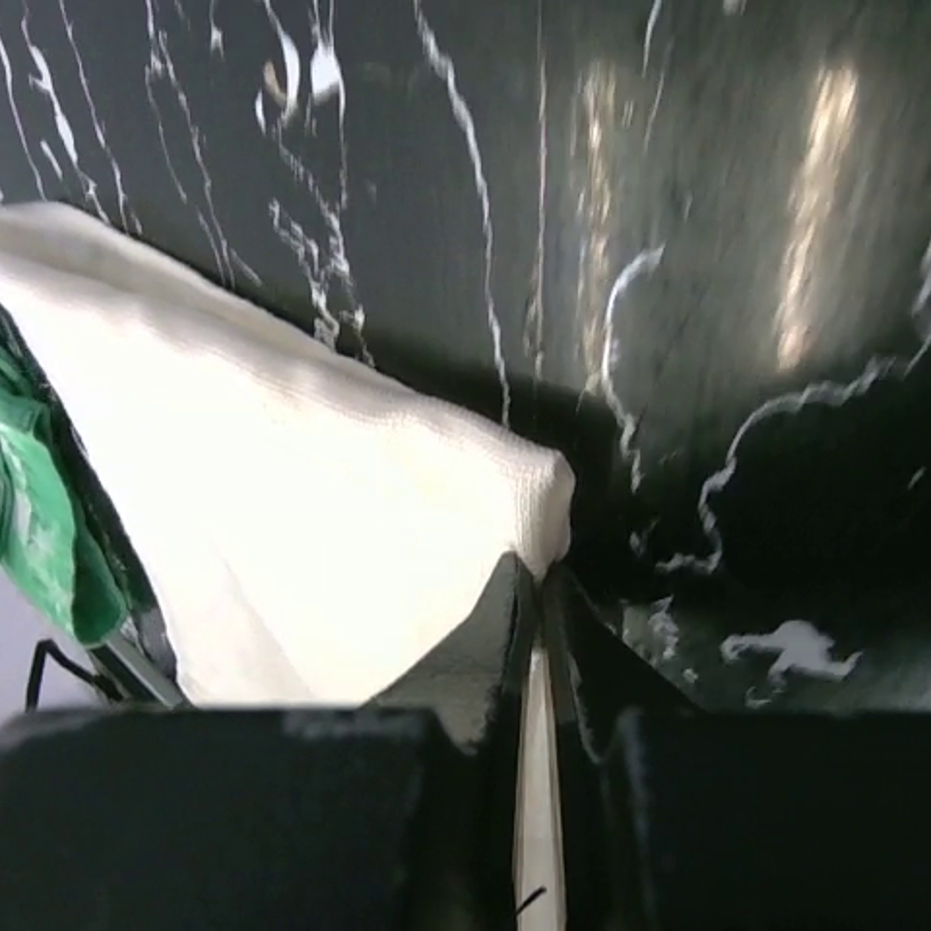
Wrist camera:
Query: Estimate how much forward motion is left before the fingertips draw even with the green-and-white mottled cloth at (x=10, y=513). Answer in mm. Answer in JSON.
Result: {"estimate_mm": 177}
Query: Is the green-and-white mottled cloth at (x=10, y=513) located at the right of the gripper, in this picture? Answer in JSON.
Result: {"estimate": false}
